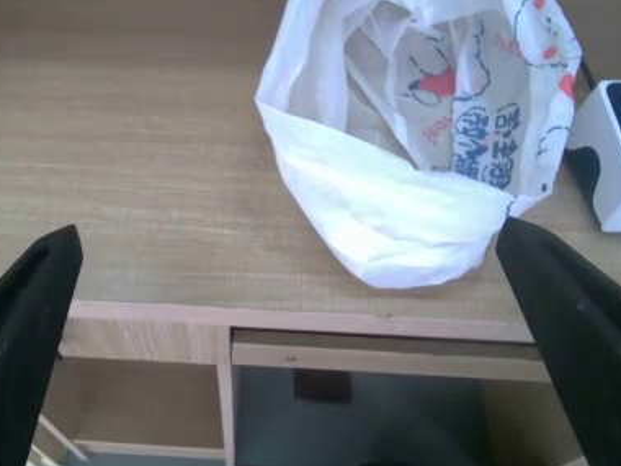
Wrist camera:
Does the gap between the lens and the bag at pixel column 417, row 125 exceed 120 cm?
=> no
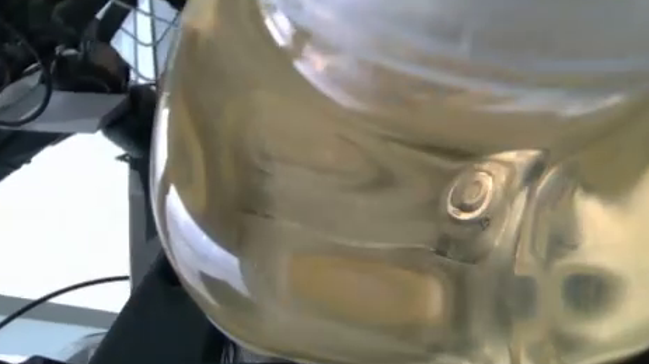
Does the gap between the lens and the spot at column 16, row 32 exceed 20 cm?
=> yes
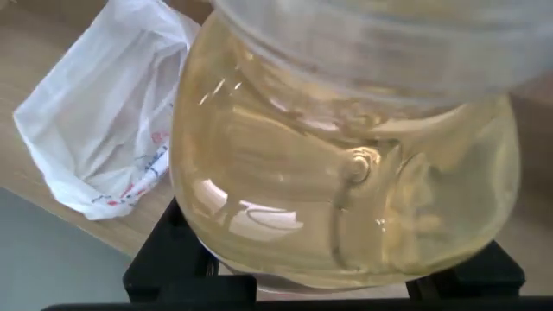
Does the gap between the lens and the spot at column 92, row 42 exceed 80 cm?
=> no
